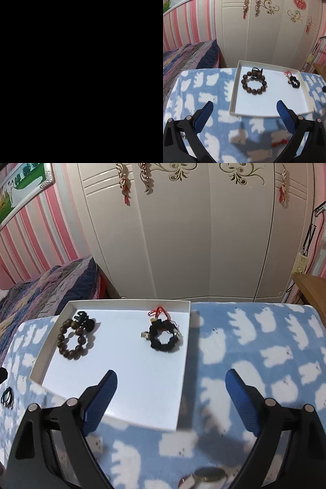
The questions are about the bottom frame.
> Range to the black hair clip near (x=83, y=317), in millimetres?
319 millimetres
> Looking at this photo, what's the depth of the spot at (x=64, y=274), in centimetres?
111.5 centimetres
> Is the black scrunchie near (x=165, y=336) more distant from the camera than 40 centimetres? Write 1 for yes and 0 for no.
0
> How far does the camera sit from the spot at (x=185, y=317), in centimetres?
32.9 centimetres
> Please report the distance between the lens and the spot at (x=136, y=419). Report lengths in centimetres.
21.5 centimetres
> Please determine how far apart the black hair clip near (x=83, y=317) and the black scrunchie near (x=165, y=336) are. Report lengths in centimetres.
19.1 centimetres
